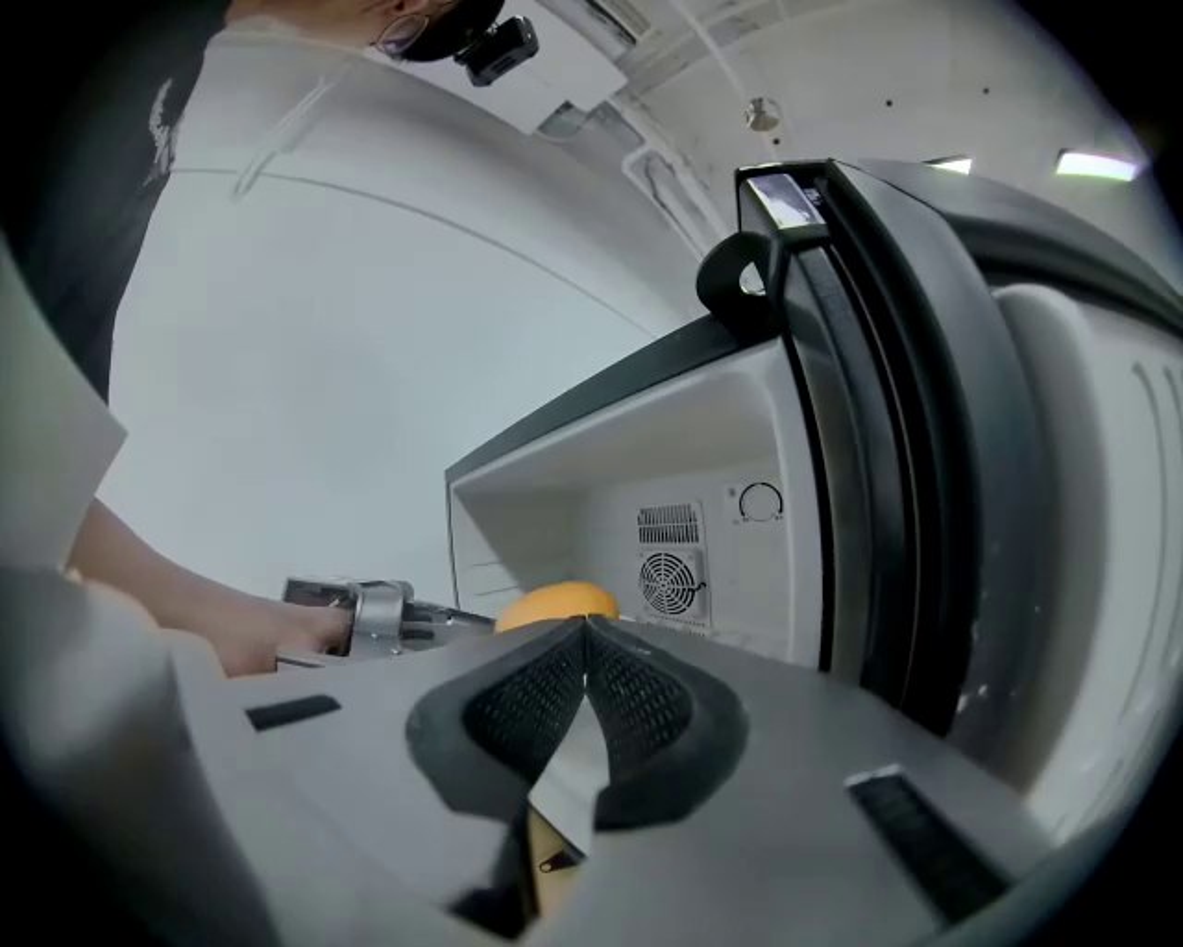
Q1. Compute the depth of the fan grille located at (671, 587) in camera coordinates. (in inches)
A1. Looks like 12.3 inches.

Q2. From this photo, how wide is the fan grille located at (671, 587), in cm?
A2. I'd put it at 7.8 centimeters.

